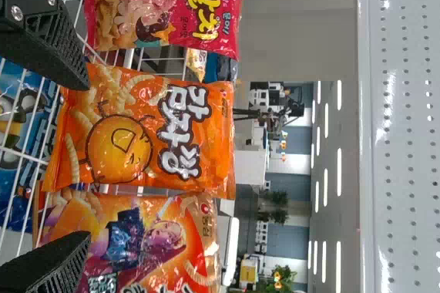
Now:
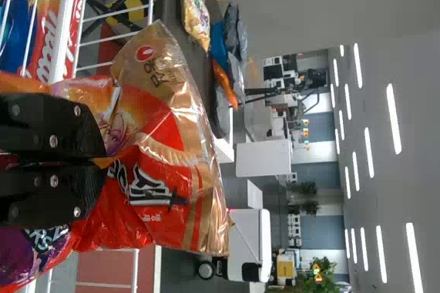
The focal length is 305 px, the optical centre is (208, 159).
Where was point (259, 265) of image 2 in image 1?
[223, 270]
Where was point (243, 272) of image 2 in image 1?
hidden
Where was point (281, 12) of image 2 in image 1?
[272, 46]
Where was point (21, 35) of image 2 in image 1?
hidden
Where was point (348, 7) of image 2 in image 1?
[331, 51]
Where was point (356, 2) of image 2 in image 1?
[338, 48]
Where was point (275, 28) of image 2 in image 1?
[265, 57]
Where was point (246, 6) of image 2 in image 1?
[241, 36]
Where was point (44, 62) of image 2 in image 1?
hidden
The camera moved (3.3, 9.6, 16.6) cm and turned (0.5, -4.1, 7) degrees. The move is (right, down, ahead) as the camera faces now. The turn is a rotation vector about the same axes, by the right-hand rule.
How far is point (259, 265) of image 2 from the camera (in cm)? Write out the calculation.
In image 1: (223, 270)
Lens distortion: small
Without the rotation = (223, 270) rotated by (-0.5, 4.1, -7) degrees = (259, 270)
Parallax in y = 270 - 265 = 5 px, too small to triangulate
Estimated depth: about 288.3 cm
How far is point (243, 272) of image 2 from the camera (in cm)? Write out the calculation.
In image 1: hidden, so can't triangulate
Estimated depth: about 292.0 cm
